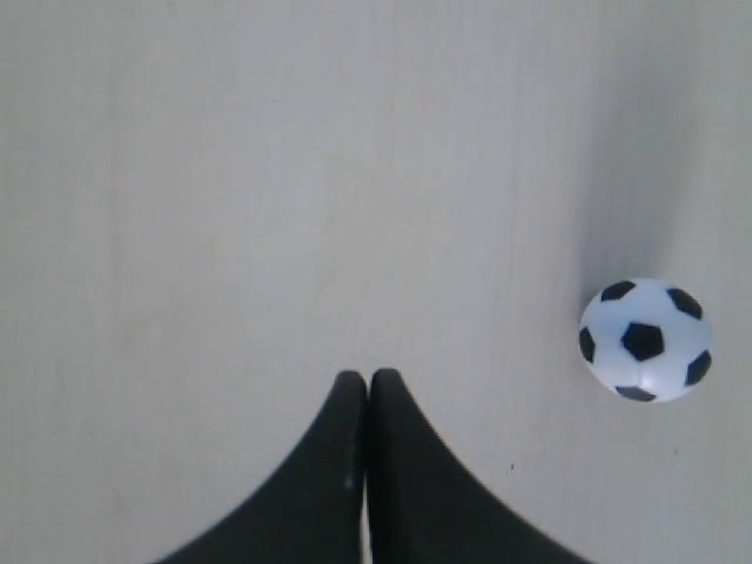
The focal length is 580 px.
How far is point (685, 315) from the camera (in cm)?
15.3
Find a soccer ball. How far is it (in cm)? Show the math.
Location: (645, 338)
Endpoints: (643, 401), (649, 278)
Span in the image = sqrt((649 - 643)^2 + (401 - 278)^2) = 123 px
Physical span: about 3.3 cm
Distance = focal length * physical span / span in the image = 580 * 3.3 / 123 = 15.6 cm
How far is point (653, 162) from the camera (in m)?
0.184
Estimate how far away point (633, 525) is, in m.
0.189
